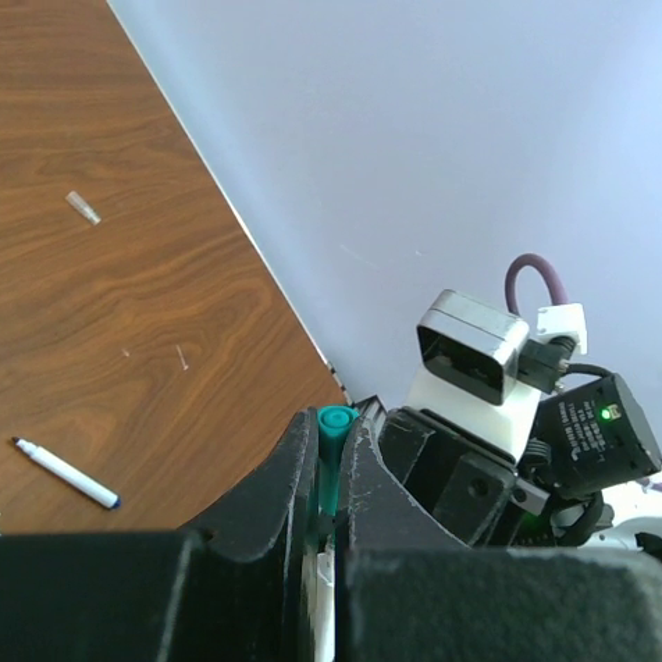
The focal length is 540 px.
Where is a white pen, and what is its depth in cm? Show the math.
Location: (41, 455)
Edge pixels: (14, 438), (118, 506)
Apparent span = sqrt((118 - 14)^2 + (506 - 438)^2) = 124 px
Physical span ≈ 8.4 cm
Depth = focal length * physical span / apparent span = 540 * 8.4 / 124 = 36.6 cm
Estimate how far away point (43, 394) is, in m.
0.386
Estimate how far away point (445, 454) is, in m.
0.237
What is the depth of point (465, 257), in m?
0.689
